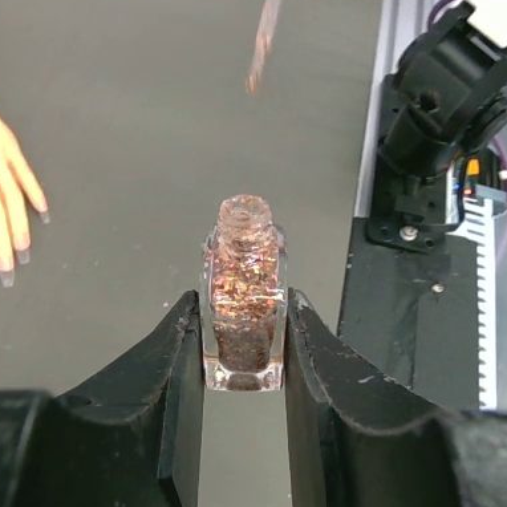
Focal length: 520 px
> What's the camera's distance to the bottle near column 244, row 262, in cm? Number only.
11.7
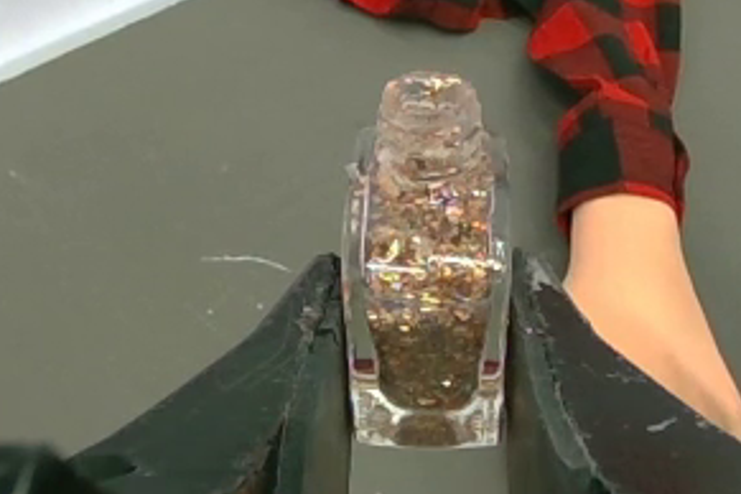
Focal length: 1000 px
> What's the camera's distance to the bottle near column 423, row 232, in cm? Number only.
11.6
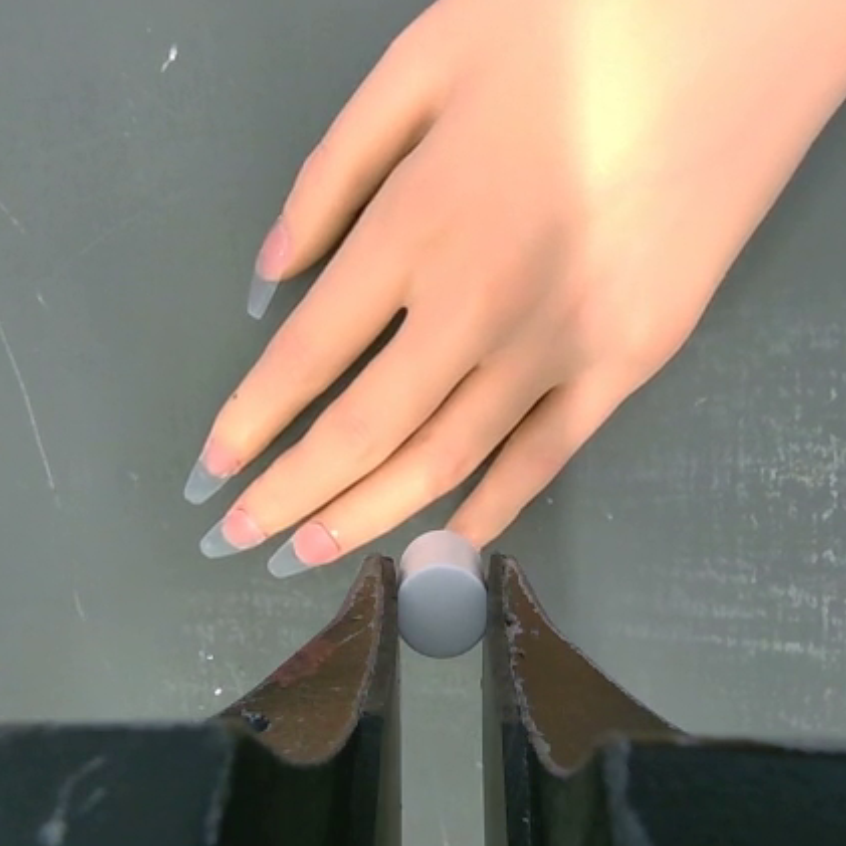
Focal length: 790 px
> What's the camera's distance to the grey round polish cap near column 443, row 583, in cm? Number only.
12.7
